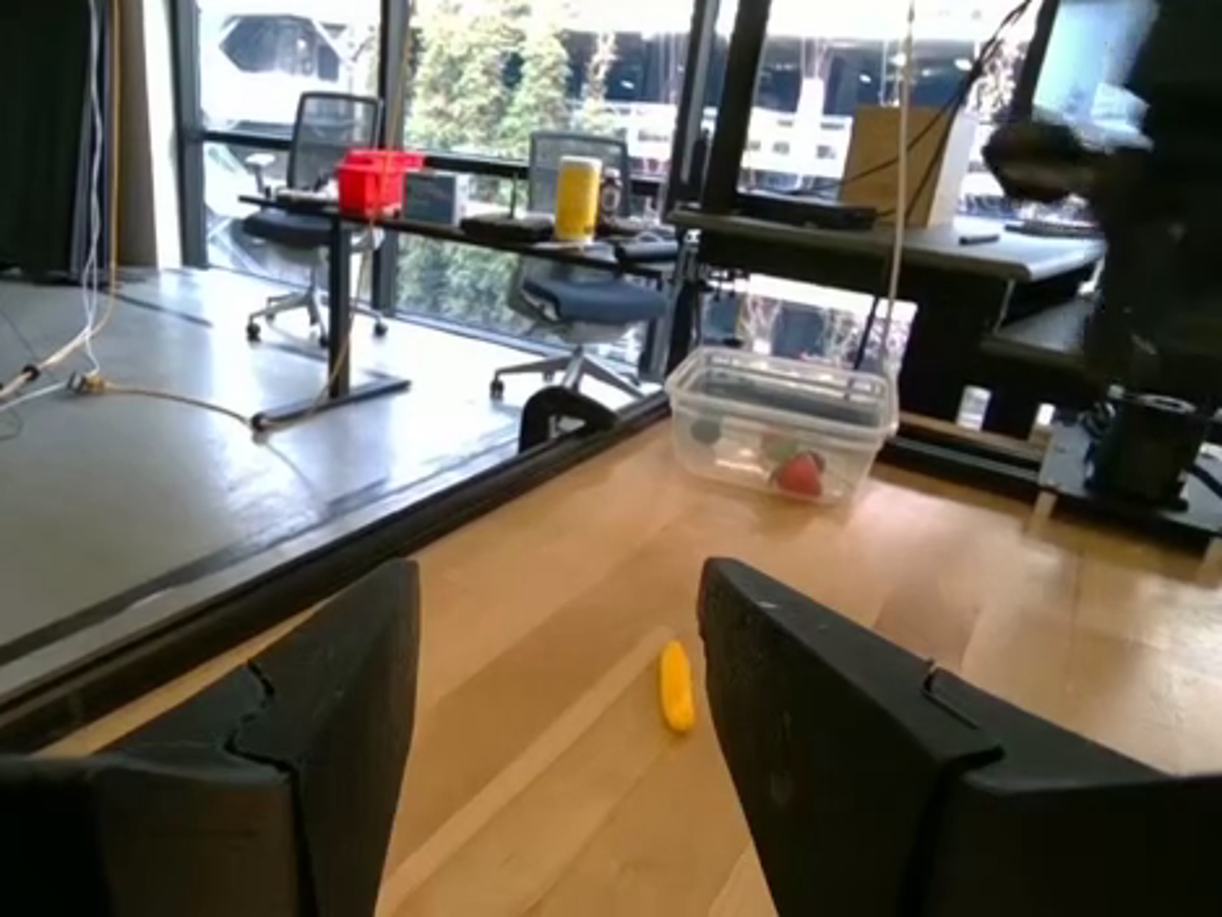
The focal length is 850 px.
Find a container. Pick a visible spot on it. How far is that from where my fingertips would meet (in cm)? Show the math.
Where the fingertips would meet: pixel (565, 605), depth ≈ 11.0 cm
Container: pixel (782, 423), depth ≈ 60.2 cm
Forward = object depth − fingertip depth = 60.2 − 11.0 = 49.2 cm
Right of the fingertips ≈ 20.1 cm
Down from the fingertips ≈ -4.3 cm
Distance = √(forward² + right² + down²) = √(49.2² + 20.1² + (-4.3)²) = 53.3 cm
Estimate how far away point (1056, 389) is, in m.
0.889
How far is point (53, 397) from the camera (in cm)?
304.3
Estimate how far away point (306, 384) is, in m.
3.432
